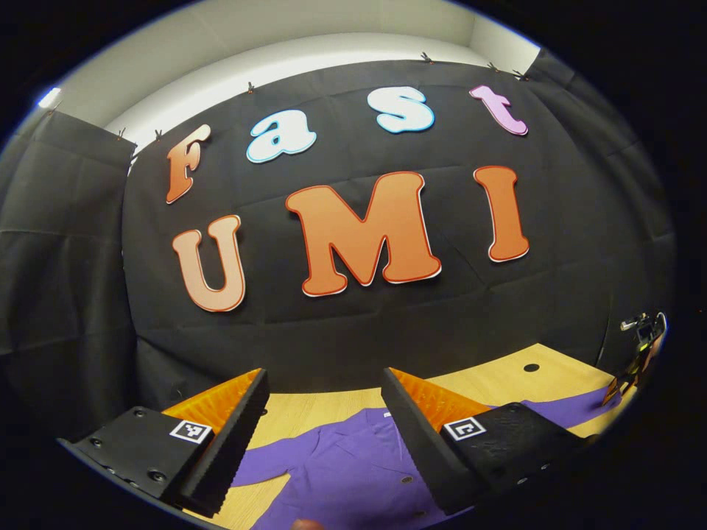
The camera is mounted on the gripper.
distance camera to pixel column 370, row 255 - 647 mm
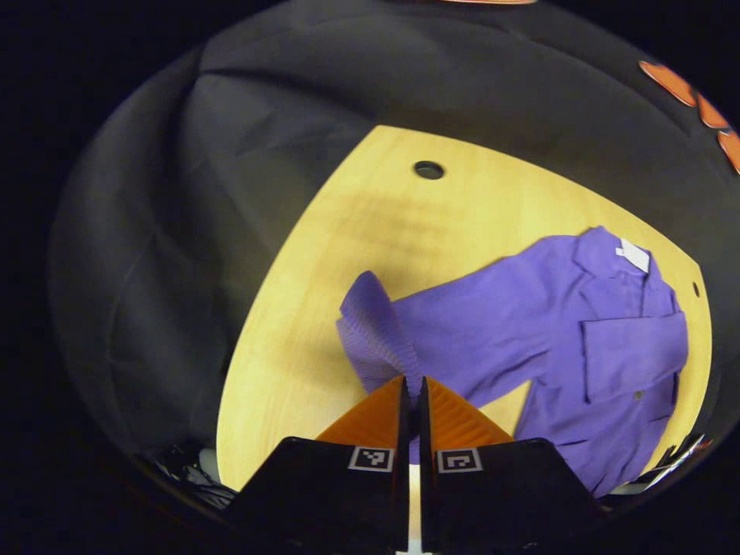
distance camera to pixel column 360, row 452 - 63 mm
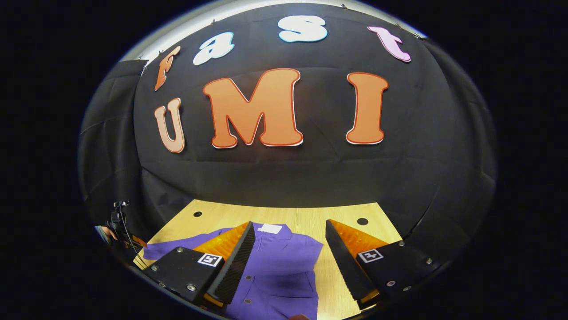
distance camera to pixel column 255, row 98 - 421 mm
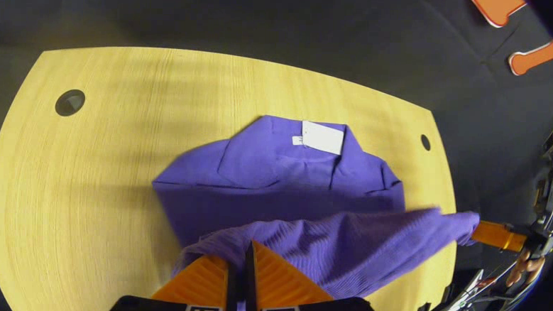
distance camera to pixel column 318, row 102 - 453 mm
